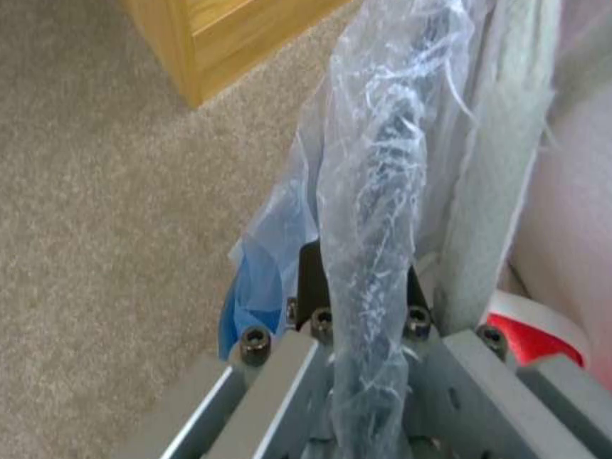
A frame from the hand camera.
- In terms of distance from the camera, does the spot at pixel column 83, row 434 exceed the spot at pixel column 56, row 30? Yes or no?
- No.
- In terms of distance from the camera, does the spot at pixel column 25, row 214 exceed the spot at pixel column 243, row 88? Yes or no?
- No.
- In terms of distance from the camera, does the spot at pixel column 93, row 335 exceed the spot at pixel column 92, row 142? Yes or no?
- No.
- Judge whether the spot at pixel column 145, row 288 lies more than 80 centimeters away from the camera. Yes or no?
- No.
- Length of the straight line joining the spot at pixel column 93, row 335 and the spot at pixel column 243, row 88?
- Around 29.9 centimeters.
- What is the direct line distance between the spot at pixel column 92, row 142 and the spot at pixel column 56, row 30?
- Around 15.4 centimeters.
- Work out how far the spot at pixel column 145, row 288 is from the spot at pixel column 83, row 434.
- Around 12.0 centimeters.
